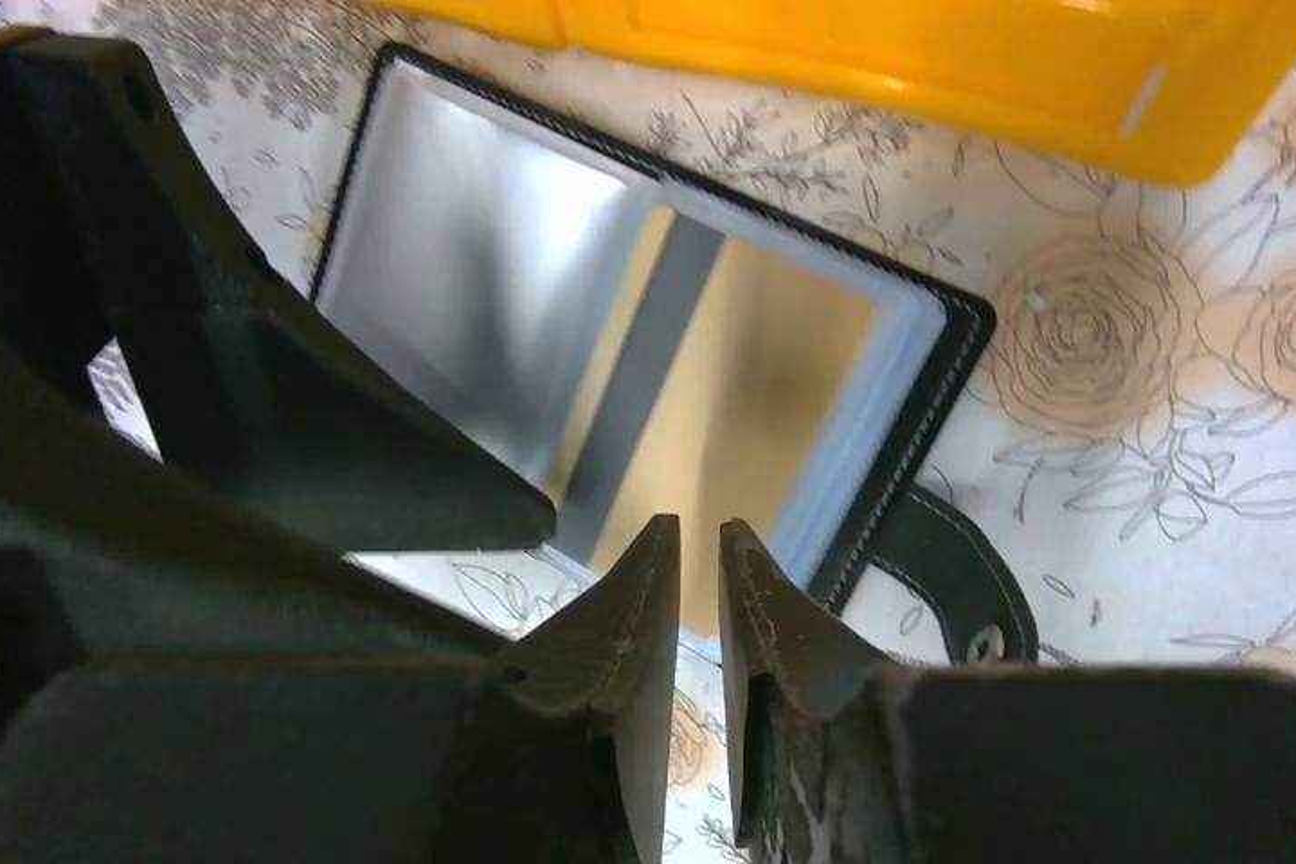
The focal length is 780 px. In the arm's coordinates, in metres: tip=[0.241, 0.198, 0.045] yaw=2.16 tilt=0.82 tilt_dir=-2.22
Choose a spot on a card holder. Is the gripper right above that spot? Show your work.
Card holder: at (702, 368)
Where the gripper would land: (742, 508)
Error right in the image ≈ -0.009 m
Error up in the image ≈ 0.032 m
Image right, in the arm's axes = (cos(yaw), sin(yaw)) = (cos(2.16), sin(2.16)) = (-0.556, 0.831)
Image up, in the arm's axes = (-sin(yaw), cos(yaw)) = (-0.831, -0.556)
Move = error right × image right + error up × image up = -0.009 × (-0.556, 0.831) + 0.032 × (-0.831, -0.556) = (-0.022, -0.025) m
Goal = tip + move = (0.241, 0.198) + (-0.022, -0.025) = (0.219, 0.173) m
Distance to move = √((-0.022)² + (-0.025)²) = 0.033 m
Lined up (within 0.02 m)? 0.033 ≥ 0.02, so no
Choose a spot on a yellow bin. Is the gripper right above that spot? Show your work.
Yellow bin: at (1125, 85)
Where the gripper would land: (742, 508)
Error right in the image ≈ 0.071 m
Error up in the image ≈ 0.075 m
Image right, in the arm's axes = (cos(yaw), sin(yaw)) = (cos(2.16), sin(2.16)) = (-0.556, 0.831)
Image up, in the arm's axes = (-sin(yaw), cos(yaw)) = (-0.831, -0.556)
Move = error right × image right + error up × image up = 0.071 × (-0.556, 0.831) + 0.075 × (-0.831, -0.556) = (-0.102, 0.017) m
Goal = tip + move = (0.241, 0.198) + (-0.102, 0.017) = (0.139, 0.215) m
Distance to move = √((-0.102)² + 0.017²) = 0.103 m
Lined up (within 0.02 m)? 0.103 ≥ 0.02, so no
